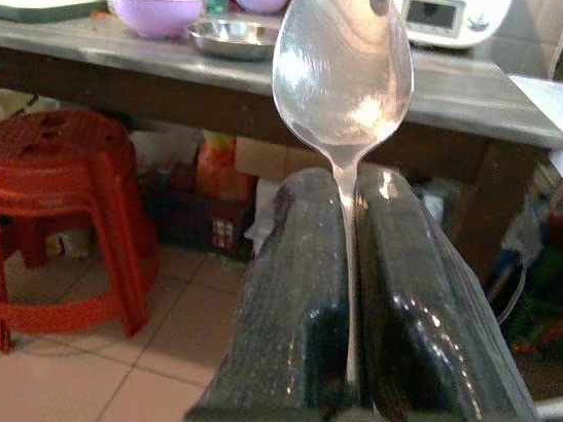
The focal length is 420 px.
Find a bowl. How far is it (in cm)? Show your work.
Pixel: (148, 18)
Edges: (114, 11), (201, 11)
Size in the image = 201 - 114 = 87 px
Real size ≈ 12.4 cm
Depth = focal length · real size / size in the image = 420 · 12.4 / 87 = 59.9 cm
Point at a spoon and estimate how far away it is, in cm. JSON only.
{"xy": [342, 64], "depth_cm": 11.6}
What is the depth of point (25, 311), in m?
0.899
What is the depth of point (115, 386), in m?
0.890
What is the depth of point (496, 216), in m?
0.546
